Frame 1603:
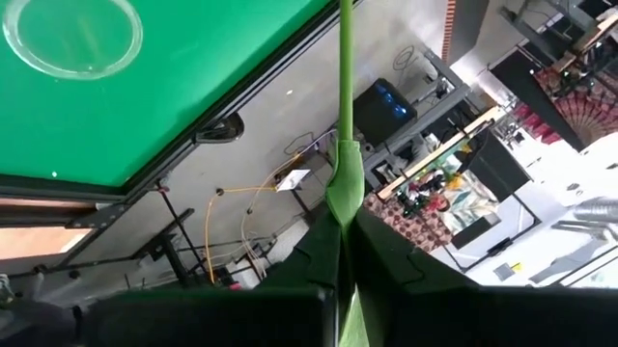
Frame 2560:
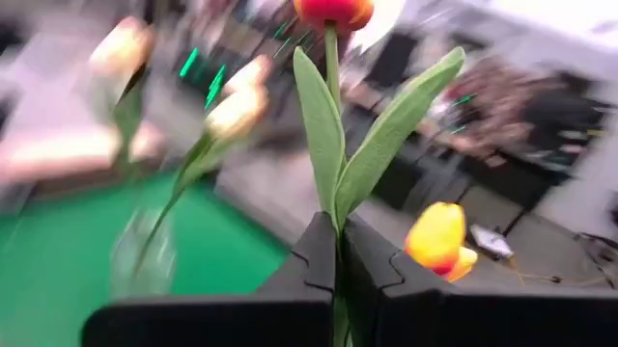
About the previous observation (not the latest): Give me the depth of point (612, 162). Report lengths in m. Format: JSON {"estimate_m": 3.15}
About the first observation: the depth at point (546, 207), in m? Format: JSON {"estimate_m": 3.46}
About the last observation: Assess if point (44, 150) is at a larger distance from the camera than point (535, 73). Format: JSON {"estimate": false}
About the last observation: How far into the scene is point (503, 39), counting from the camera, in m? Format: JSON {"estimate_m": 2.76}
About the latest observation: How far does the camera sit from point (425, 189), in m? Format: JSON {"estimate_m": 3.07}
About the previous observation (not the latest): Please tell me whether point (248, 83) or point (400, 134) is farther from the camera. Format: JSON {"estimate": "point (400, 134)"}
